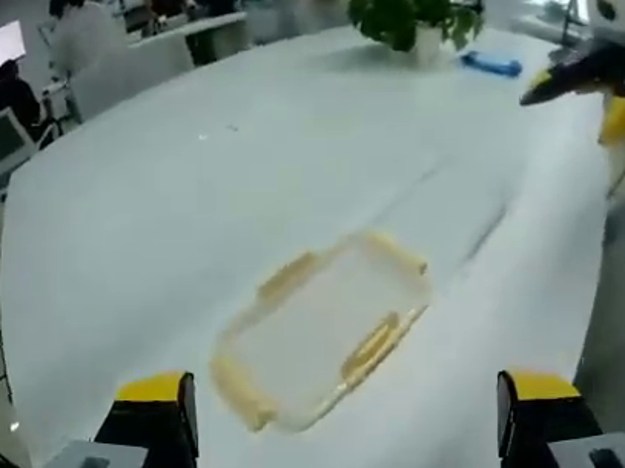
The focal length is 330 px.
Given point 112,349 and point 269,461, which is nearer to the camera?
point 269,461

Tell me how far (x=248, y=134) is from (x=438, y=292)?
0.41m

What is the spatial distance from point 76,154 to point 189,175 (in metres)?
0.44

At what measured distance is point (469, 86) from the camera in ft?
2.08

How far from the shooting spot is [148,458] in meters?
0.06

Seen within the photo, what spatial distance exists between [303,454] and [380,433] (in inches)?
2.22

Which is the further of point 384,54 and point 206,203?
point 384,54

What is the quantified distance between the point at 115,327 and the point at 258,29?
2.76 metres

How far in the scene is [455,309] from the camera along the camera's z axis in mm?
259

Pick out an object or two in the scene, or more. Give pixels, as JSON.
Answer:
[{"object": "clear food container", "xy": [321, 335]}]

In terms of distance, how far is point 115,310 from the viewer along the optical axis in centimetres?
29.4

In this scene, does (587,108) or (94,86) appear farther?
(94,86)

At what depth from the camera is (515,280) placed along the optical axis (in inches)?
10.58

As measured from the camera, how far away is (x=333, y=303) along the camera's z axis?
280mm

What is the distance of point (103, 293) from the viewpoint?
0.31m

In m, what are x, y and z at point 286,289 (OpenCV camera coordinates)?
(-0.024, 0.050, 0.292)

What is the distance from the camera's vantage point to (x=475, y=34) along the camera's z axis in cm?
72.7

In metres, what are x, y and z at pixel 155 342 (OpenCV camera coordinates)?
(-0.147, 0.101, 0.266)
